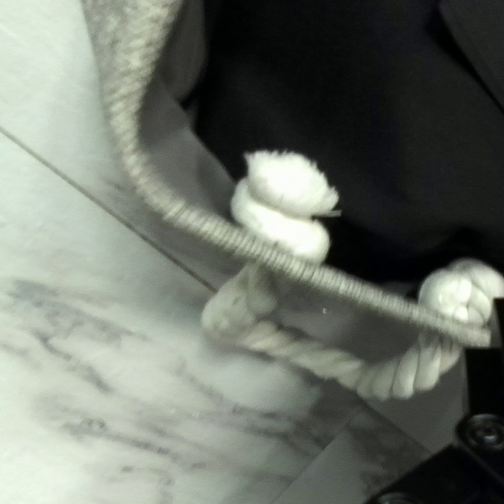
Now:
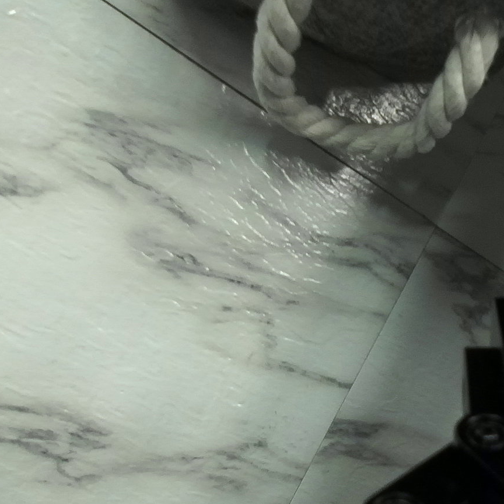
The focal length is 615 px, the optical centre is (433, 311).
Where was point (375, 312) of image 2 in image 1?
[281, 476]
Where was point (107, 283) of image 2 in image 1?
[0, 443]
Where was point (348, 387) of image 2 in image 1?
out of view
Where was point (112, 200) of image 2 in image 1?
[23, 367]
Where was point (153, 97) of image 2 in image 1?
[93, 272]
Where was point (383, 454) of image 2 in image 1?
out of view
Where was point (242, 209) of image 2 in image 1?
[166, 380]
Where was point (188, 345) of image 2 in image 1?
[76, 500]
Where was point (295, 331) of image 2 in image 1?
[194, 490]
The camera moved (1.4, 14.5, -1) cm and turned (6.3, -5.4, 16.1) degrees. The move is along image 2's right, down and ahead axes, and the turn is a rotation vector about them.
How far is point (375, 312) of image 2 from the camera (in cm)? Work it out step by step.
Same point in image 1: (281, 476)
Lens distortion: small
With the camera's turn undone = (281, 476) rotated by (-6.3, 5.4, -16.1) degrees = (398, 576)
Disparity in y = 576 - 312 = 264 px
Pixels from centre = 576 - 311 = 265 px
Depth = (focal length * move down - pixels from centre * move ahead) / disparity = (615 * 14.5 - 265 * (-1)) / 264 = (8917.5 - (-265)) / 264 = 9182.5 / 264 = 34.8 cm
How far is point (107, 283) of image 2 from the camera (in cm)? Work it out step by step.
Same point in image 1: (0, 443)
Lens distortion: small
With the camera's turn undone = (0, 443) rotated by (-6.3, 5.4, -16.1) degrees = (127, 612)
Disparity in y = 612 - 283 = 329 px
Pixels from centre = 612 - 311 = 301 px
Depth = (focal length * move down - pixels from centre * move ahead) / disparity = (615 * 14.5 - 301 * (-1)) / 329 = (8917.5 - (-301)) / 329 = 9218.5 / 329 = 28.0 cm
